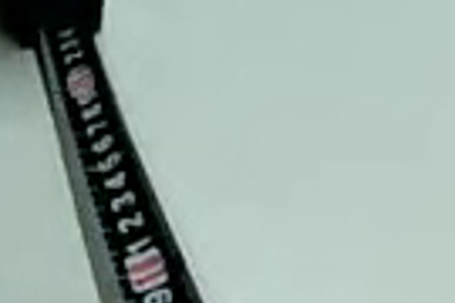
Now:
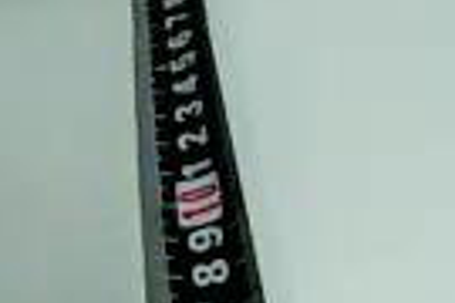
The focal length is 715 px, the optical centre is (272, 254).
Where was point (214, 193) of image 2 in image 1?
[158, 263]
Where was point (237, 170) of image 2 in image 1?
[175, 242]
